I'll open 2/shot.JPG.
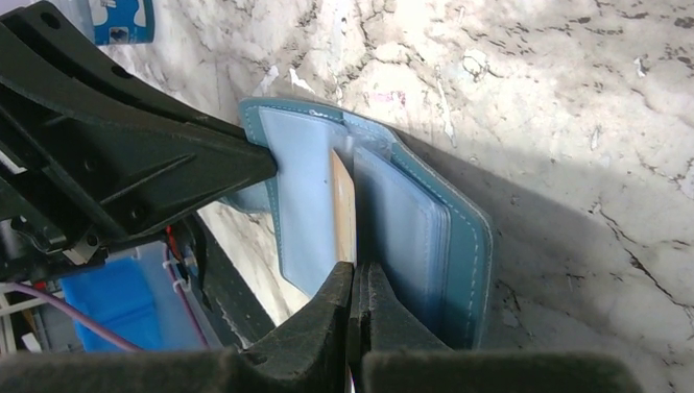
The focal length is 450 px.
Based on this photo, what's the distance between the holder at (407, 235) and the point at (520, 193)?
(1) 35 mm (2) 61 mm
(1)
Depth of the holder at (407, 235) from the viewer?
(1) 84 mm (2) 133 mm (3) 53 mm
(2)
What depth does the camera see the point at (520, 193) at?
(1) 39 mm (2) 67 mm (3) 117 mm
(3)
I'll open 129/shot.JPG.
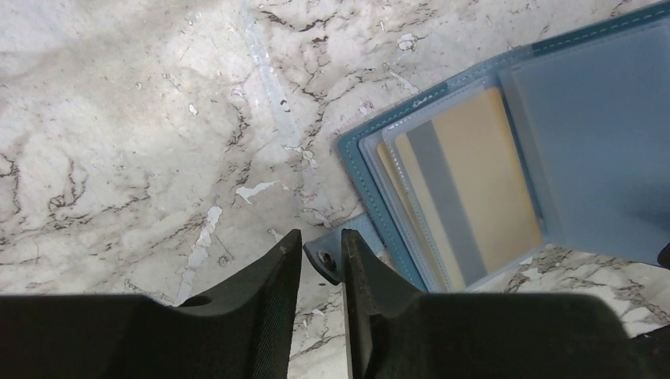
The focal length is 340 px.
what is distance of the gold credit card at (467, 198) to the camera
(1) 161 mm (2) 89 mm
(1)
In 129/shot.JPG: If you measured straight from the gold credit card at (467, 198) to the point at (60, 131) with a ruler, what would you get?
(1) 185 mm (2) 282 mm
(1)
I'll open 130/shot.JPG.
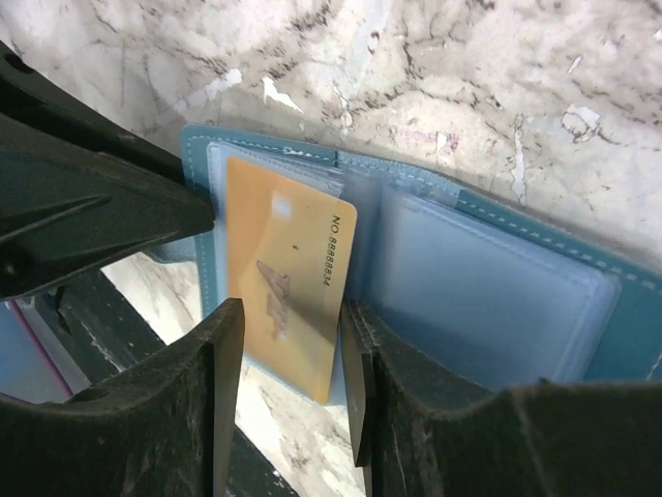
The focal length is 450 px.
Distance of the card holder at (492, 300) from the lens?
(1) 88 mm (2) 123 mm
(2)
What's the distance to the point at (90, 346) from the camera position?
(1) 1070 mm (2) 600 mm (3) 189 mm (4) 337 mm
(4)
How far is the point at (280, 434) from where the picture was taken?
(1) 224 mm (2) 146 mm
(1)
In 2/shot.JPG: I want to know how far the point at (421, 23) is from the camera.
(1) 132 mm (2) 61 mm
(1)
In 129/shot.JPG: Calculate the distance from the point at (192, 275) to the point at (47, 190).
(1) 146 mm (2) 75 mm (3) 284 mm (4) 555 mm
(2)
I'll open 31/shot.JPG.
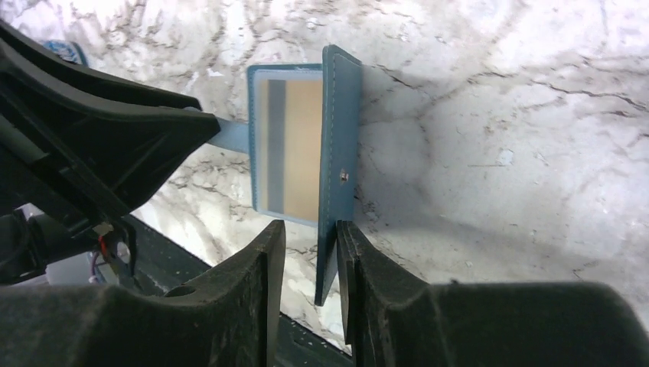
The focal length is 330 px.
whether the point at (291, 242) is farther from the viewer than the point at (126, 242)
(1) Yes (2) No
(2)
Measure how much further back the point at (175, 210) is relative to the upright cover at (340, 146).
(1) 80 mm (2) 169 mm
(2)
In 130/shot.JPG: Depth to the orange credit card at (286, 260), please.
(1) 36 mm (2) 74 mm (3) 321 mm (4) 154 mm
(4)
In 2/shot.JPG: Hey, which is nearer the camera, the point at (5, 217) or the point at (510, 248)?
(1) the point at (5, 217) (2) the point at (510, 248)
(2)
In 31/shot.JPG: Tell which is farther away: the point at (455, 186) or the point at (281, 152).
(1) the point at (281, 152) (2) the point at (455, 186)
(1)
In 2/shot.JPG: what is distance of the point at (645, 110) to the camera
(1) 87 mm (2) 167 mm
(1)
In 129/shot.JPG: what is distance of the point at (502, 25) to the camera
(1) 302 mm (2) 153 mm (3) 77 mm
(2)
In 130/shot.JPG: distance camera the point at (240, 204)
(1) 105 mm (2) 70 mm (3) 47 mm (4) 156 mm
(4)
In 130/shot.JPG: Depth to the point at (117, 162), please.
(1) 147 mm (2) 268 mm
(1)
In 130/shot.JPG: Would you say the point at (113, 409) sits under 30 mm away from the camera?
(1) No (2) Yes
(1)
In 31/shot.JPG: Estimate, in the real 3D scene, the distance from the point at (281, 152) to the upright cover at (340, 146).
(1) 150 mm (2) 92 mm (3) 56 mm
(3)
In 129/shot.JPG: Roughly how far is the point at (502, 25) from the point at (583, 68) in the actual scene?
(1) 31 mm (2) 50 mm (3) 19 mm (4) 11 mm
(2)
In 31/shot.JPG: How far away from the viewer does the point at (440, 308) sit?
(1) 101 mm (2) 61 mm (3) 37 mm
(3)
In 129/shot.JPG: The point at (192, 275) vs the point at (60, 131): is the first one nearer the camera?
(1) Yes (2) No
(2)
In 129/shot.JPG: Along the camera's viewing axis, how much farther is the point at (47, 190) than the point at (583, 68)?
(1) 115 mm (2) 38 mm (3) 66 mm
(2)
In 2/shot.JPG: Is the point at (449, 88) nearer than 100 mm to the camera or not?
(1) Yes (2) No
(2)
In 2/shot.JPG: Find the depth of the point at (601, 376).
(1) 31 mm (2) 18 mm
(1)
